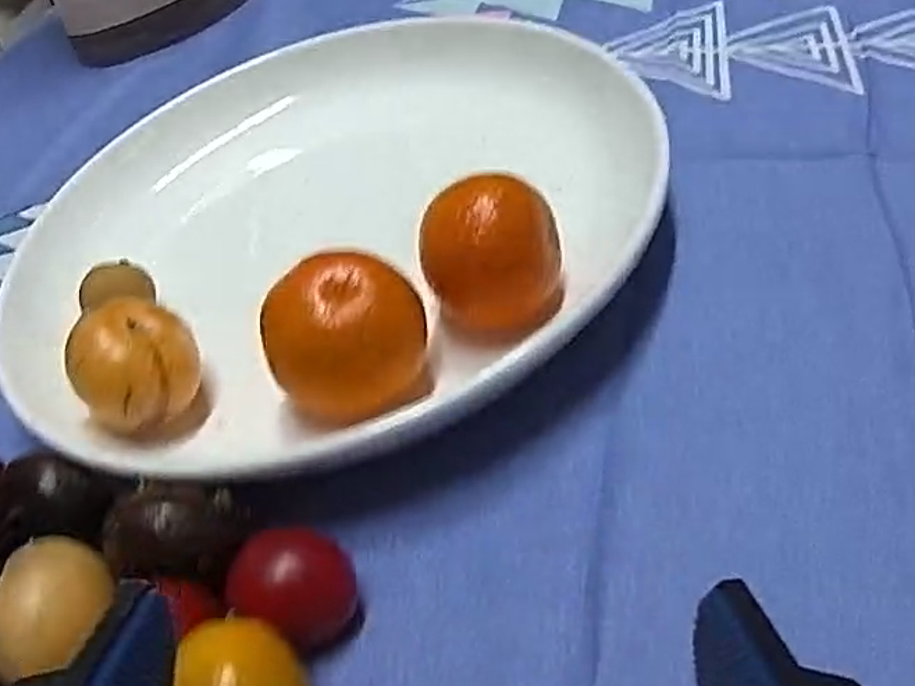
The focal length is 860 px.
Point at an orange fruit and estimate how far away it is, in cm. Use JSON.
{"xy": [341, 323], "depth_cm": 22.8}
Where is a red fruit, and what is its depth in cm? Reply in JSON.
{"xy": [294, 580], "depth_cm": 19.8}
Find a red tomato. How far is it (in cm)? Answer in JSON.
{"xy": [193, 605], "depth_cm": 20.0}
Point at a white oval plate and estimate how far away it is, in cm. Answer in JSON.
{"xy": [324, 141], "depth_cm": 37.6}
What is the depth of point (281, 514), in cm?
24.4
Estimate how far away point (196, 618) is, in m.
0.198
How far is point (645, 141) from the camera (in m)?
0.276
